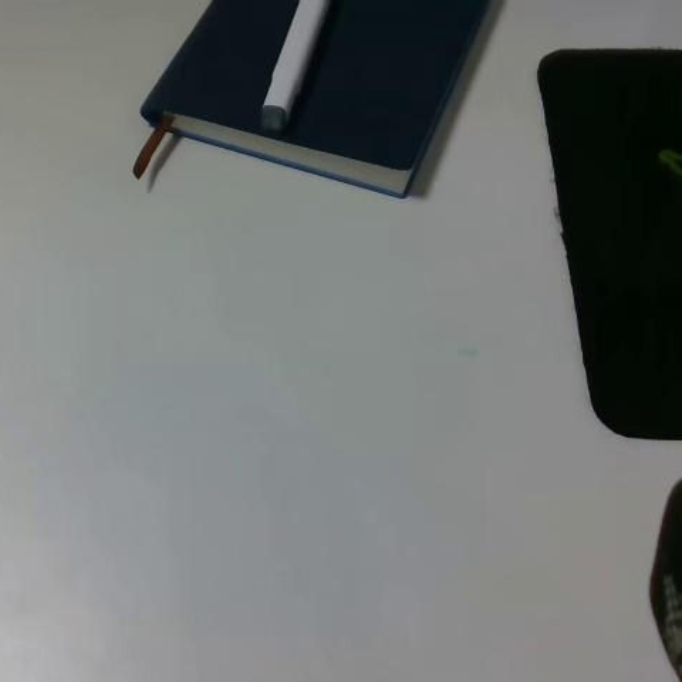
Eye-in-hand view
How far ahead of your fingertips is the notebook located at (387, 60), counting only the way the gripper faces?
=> Around 16.0 inches
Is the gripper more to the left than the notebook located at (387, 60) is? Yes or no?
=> Yes
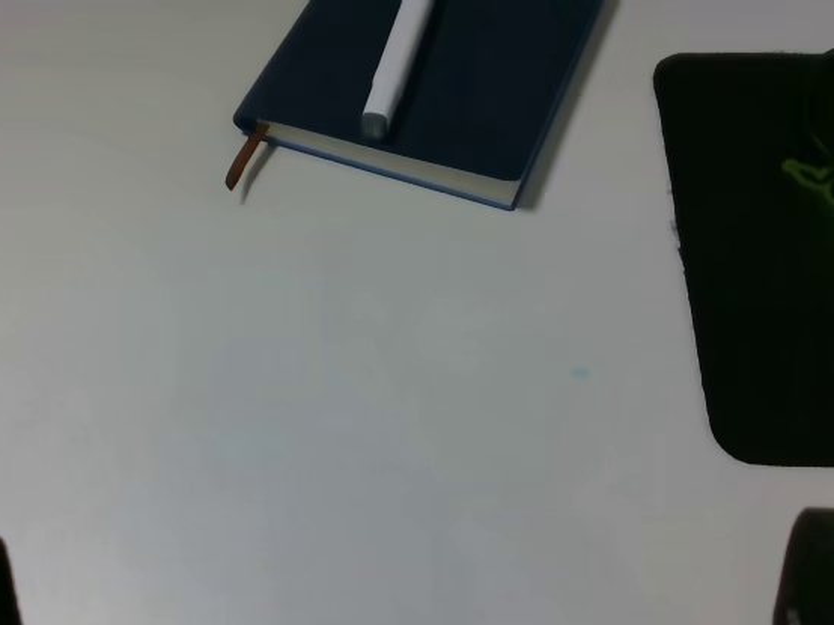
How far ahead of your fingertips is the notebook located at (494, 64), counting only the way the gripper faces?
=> Around 16.0 inches
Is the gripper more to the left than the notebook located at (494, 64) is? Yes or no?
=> Yes
